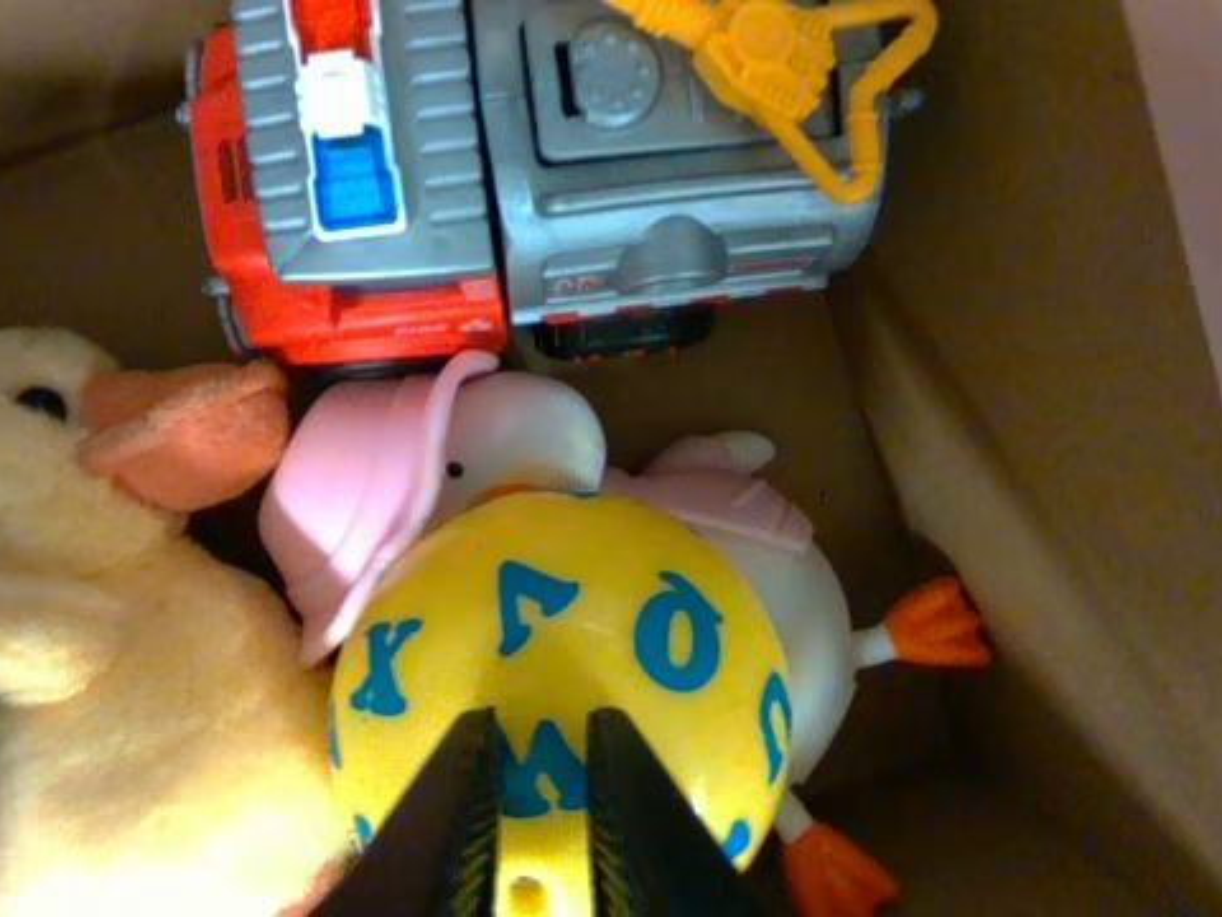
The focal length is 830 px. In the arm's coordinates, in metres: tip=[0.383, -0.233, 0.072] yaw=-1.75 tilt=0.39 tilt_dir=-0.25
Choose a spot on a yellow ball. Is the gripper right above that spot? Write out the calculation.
Yellow ball: pixel (561, 610)
Going straight down, the gripper lands at: (541, 752)
Gap right in the image ≈ 0.002 m
Gap up in the image ≈ 0.016 m
Image right, in the arm's axes = (cos(yaw), sin(yaw)) = (cos(-1.75), sin(-1.75)) = (-0.178, -0.984)
Image up, in the arm's axes = (-sin(yaw), cos(yaw)) = (0.984, -0.178)
Move = gap right × image right + gap up × image up = 0.002 × (-0.178, -0.984) + 0.016 × (0.984, -0.178) = (0.015, -0.005) m
New position = tip + move = (0.383, -0.233) + (0.015, -0.005) = (0.398, -0.238) m
Distance to move = √(0.015² + (-0.005)²) = 0.016 m
Lined up (within 0.02 m)? 0.016 < 0.02, so yes
